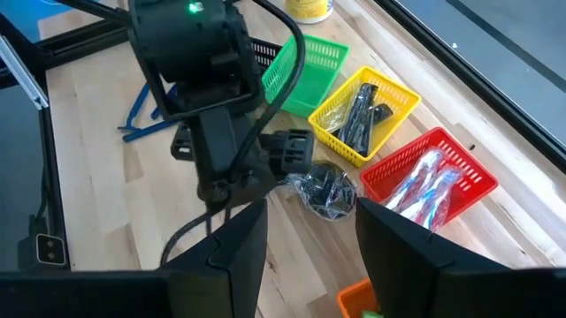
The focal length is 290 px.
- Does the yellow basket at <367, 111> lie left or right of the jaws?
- The side of the gripper that the yellow basket at <367, 111> is on is the right.
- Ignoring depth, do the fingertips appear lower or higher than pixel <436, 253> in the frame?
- In the frame, the fingertips appear higher than pixel <436, 253>.
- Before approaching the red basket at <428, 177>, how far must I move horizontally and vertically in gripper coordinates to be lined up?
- The sideways and vertical offset from the gripper's axis to the red basket at <428, 177> is 18.2 cm to the right and 10.5 cm down.
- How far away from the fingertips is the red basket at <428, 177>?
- The distance from the fingertips to the red basket at <428, 177> is 33.7 cm.
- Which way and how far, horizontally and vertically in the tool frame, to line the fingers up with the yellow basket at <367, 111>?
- The alignment correction needed for the yellow basket at <367, 111> in gripper coordinates is 12.1 cm to the right and 3.7 cm down.
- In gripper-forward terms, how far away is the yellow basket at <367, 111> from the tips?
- Depth-wise, along the approach, the yellow basket at <367, 111> lies in front of the fingers by 37.9 cm.
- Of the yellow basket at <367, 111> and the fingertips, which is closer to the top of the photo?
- The yellow basket at <367, 111> is nearer the top of the photo than the fingertips.
